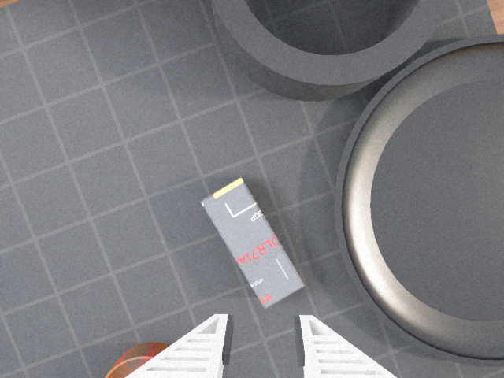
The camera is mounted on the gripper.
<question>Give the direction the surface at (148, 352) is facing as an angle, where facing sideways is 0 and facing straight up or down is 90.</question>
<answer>1°</answer>
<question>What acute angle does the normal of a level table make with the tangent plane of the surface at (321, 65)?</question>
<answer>90°</answer>
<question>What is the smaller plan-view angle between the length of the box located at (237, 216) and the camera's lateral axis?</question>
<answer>59°</answer>
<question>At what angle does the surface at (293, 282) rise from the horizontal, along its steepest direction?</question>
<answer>0°</answer>
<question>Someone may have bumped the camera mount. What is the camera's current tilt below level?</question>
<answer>86°</answer>
